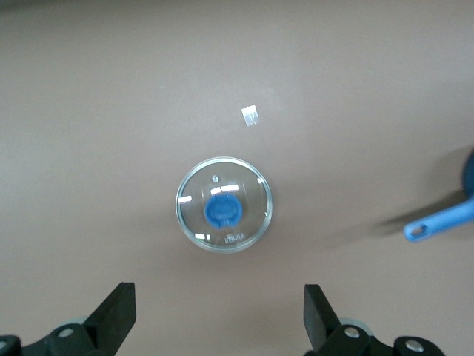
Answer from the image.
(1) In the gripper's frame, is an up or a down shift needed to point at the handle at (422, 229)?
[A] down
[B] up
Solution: A
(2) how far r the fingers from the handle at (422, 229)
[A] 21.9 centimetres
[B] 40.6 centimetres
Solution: B
